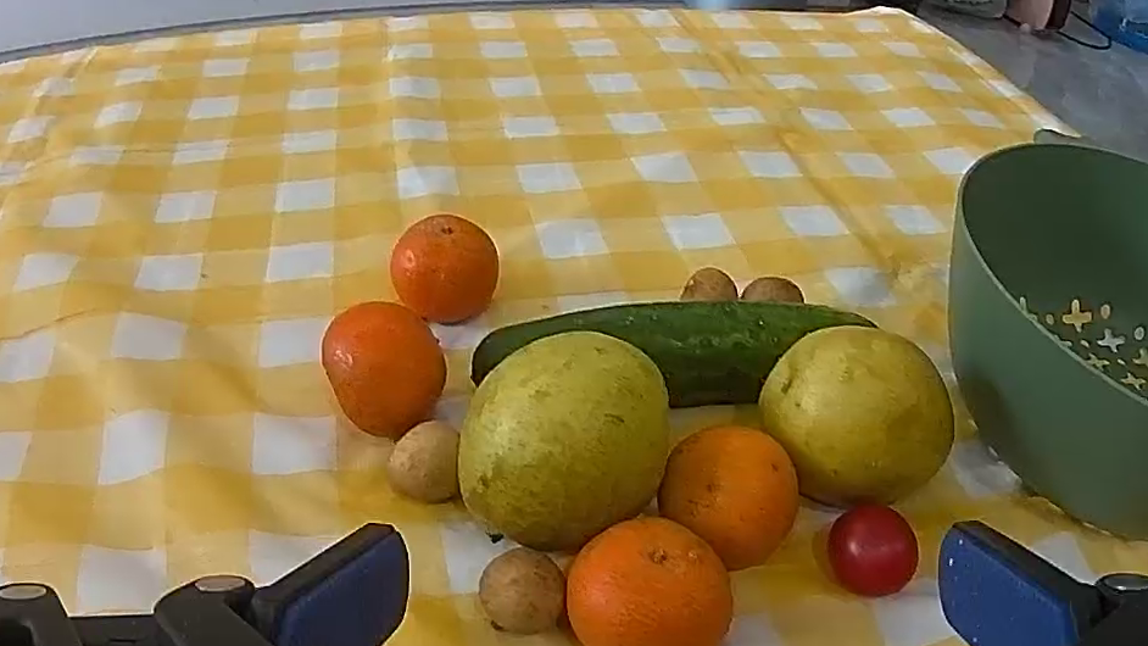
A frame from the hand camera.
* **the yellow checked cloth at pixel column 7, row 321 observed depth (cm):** 31.5
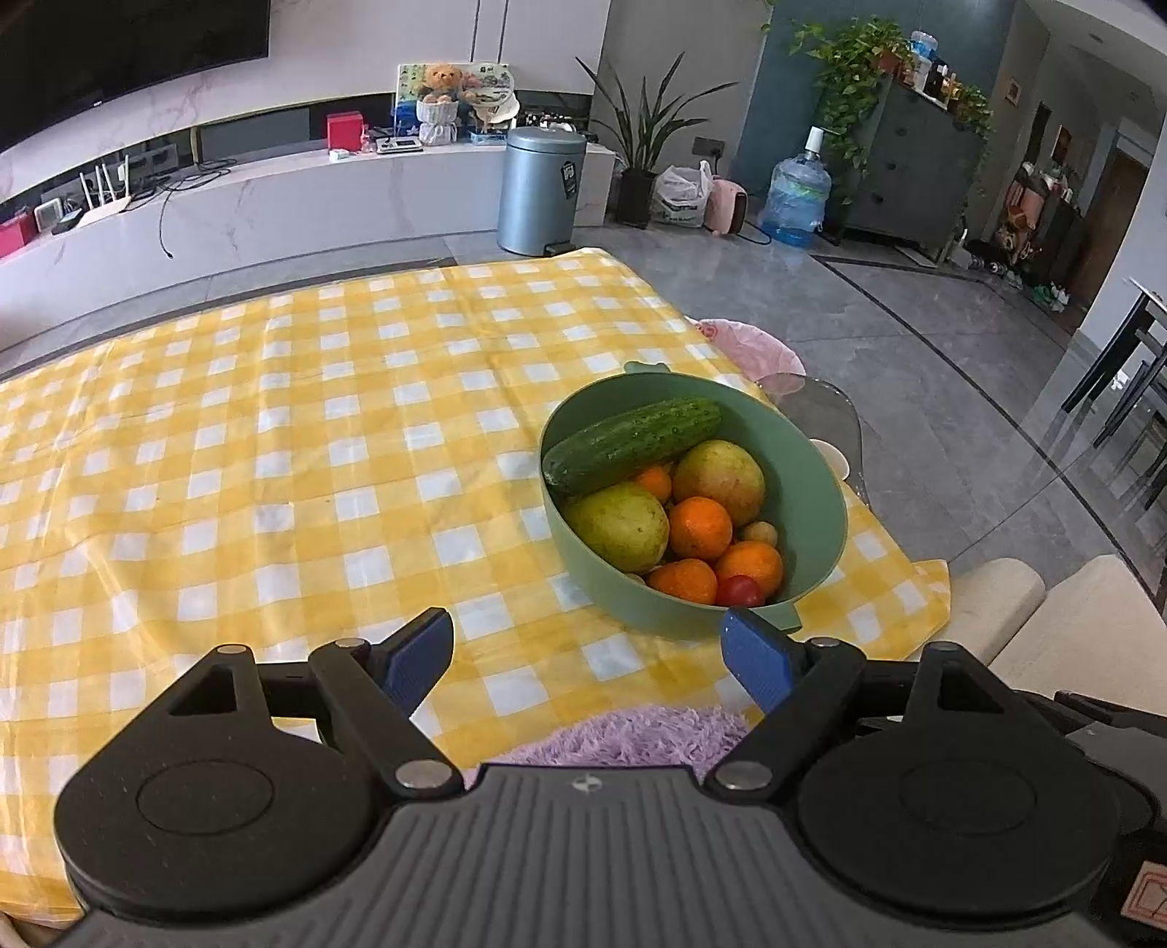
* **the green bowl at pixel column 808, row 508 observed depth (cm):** 34.8
